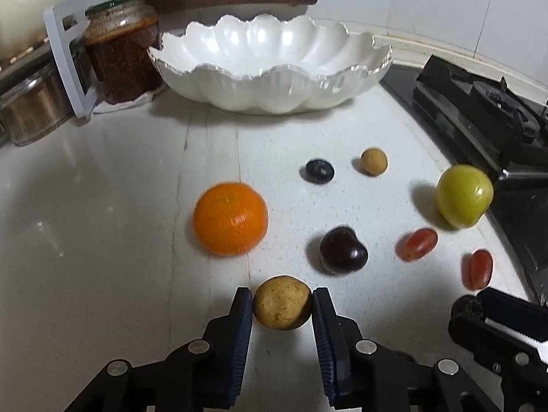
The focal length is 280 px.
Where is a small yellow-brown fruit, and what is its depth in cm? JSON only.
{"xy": [283, 300], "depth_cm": 11.5}
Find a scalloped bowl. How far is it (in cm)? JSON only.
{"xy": [261, 65], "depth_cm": 34.8}
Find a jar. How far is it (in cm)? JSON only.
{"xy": [119, 35], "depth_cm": 21.8}
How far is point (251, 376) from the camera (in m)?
0.126
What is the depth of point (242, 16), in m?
0.356
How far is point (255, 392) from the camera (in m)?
0.121
